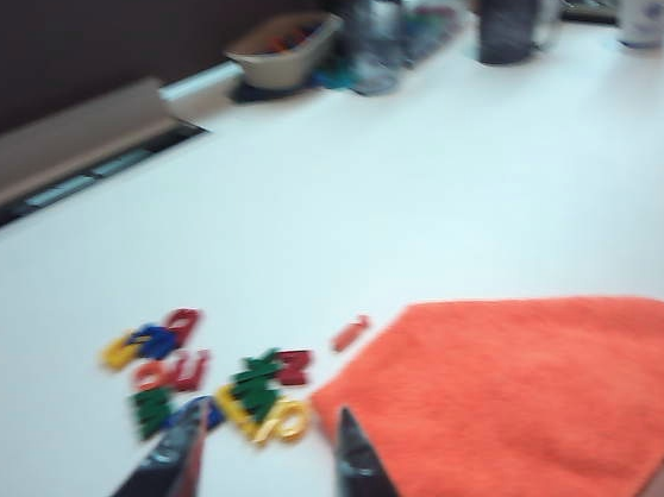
Question: To grab the orange cloth at (540,396), do I steer left or right?
Answer: Right.

Question: Distance of the orange cloth at (540,396) from the lens?
Answer: 11.3 in.

